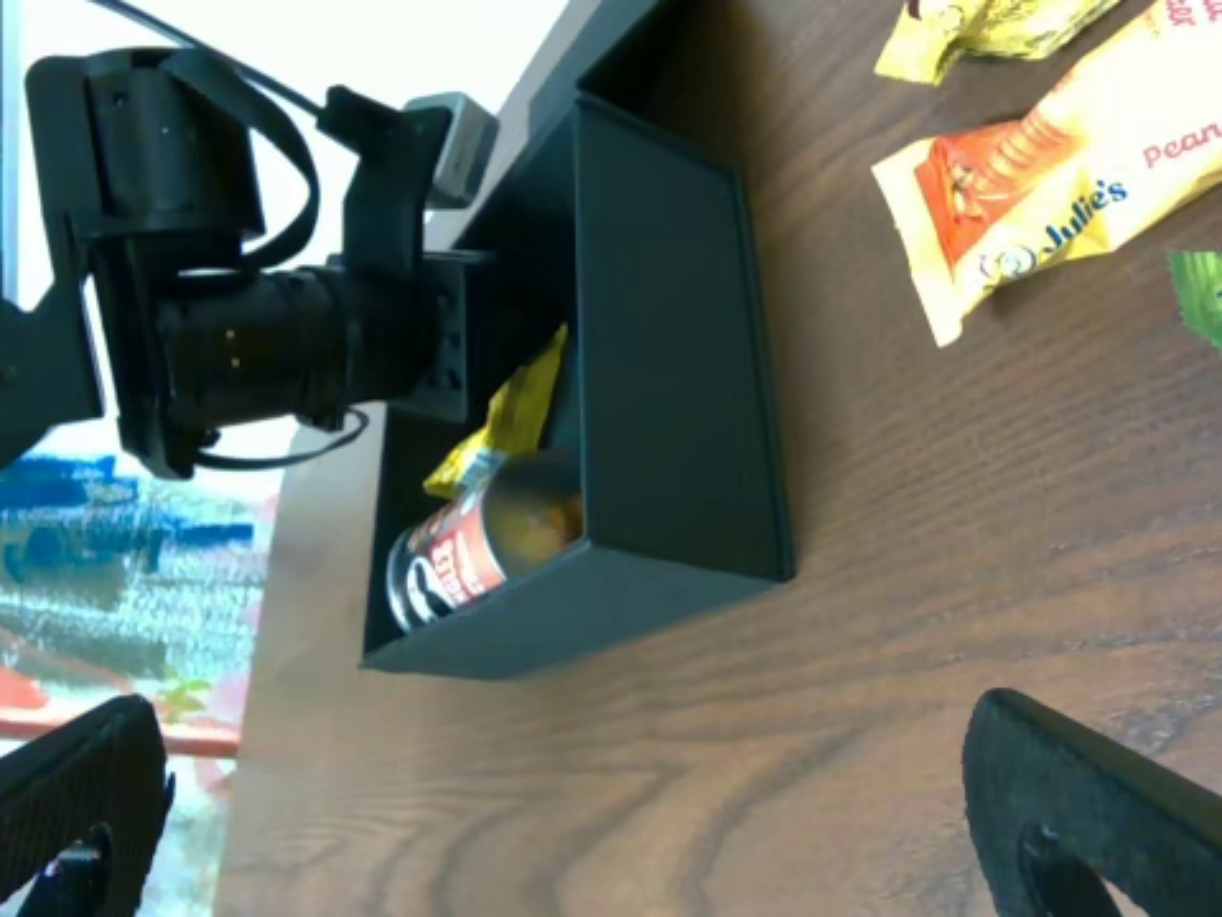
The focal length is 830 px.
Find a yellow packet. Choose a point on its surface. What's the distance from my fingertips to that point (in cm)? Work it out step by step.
Where the fingertips would meet: at (550, 757), depth ≈ 9.5 cm
Yellow packet: at (1213, 80), depth ≈ 17.2 cm
Forward = object depth - fingertip depth = 17.2 - 9.5 = 7.7 cm
Right of the fingertips ≈ 14.0 cm
Down from the fingertips ≈ -11.4 cm
Distance = √(forward² + right² + down²) = √(7.7² + 14.0² + (-11.4)²) = 19.6 cm
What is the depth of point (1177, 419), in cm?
17.9
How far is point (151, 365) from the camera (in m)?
0.27
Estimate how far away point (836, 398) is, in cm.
26.8
